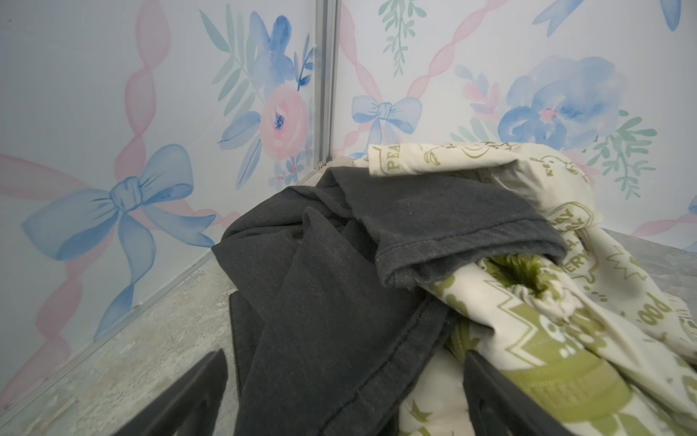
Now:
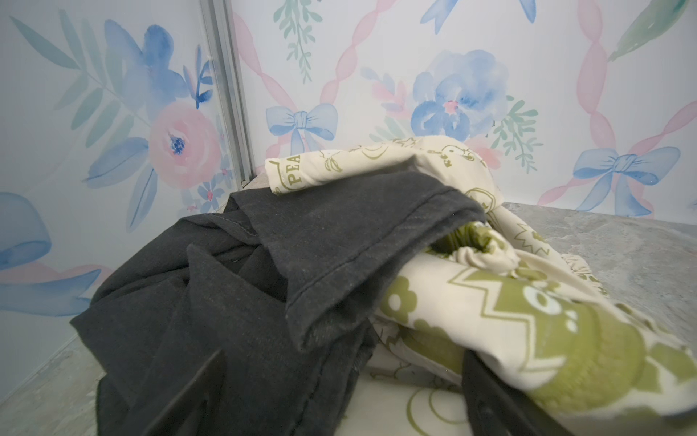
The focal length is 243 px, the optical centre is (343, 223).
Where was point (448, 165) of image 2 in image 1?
[549, 174]
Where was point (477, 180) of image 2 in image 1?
[577, 194]
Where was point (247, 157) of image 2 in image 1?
[328, 139]
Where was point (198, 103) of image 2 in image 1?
[299, 86]
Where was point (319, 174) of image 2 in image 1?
[417, 164]
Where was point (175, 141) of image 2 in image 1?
[278, 118]
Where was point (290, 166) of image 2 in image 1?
[391, 153]
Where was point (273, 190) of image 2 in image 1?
[371, 172]
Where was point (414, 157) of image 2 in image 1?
[515, 162]
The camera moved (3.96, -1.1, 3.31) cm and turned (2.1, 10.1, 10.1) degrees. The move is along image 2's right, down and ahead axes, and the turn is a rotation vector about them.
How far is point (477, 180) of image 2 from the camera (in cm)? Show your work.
Same point in image 1: (577, 194)
Lens distortion: small
Corrected for the turn = (577, 194) rotated by (-2.1, -10.1, -10.1) degrees = (499, 175)
Parallax in x = 499 - 477 = 22 px
Pixels from centre = 499 - 343 = 156 px
Depth = (focal length * move right - pixels from centre * move ahead) / parallax = (243 * 3.96 - 156 * 3.31) / 22 = (962.28 - 516.36) / 22 = 445.92 / 22 = 20.3 cm
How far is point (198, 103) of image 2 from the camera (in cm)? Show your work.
Same point in image 1: (299, 86)
Lens distortion: small, but non-square pixels can throw off triangulation
Depth ≈ 39.6 cm
